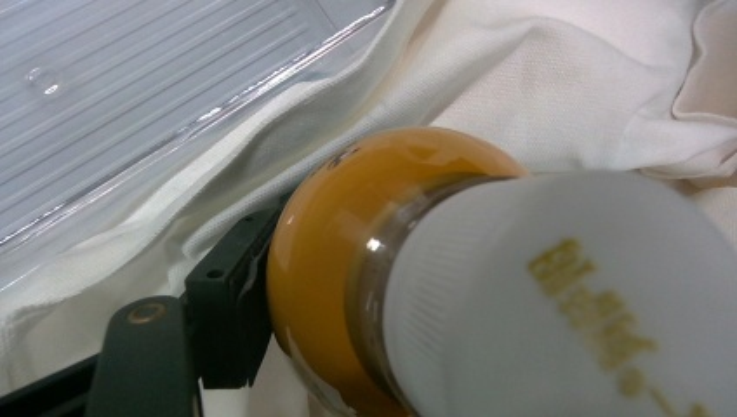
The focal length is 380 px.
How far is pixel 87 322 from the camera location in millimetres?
124

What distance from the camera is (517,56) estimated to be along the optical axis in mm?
127

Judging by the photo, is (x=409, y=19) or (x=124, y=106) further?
(x=124, y=106)

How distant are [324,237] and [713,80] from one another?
217 millimetres

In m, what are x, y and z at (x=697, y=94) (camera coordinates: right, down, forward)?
(0.161, -0.056, 0.183)

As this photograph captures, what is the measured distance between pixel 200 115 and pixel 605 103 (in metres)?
0.171

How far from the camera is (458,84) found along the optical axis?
123 mm

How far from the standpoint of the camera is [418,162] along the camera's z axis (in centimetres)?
8.1

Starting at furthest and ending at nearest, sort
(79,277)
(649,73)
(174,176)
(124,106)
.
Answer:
(124,106)
(649,73)
(174,176)
(79,277)

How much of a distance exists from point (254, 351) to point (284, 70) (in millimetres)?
145

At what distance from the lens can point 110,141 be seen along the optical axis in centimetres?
17.2

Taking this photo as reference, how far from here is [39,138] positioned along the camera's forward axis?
167mm

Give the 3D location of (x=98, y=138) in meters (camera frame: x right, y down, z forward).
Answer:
(-0.124, -0.032, 0.171)

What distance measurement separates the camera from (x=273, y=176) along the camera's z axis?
0.356ft

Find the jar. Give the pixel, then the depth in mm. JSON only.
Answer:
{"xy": [348, 235], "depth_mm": 77}

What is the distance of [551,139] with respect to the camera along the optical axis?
5.38 inches

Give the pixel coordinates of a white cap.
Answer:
[564,304]

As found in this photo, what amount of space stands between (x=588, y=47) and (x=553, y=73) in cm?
1.6

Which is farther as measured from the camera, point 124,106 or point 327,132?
point 124,106
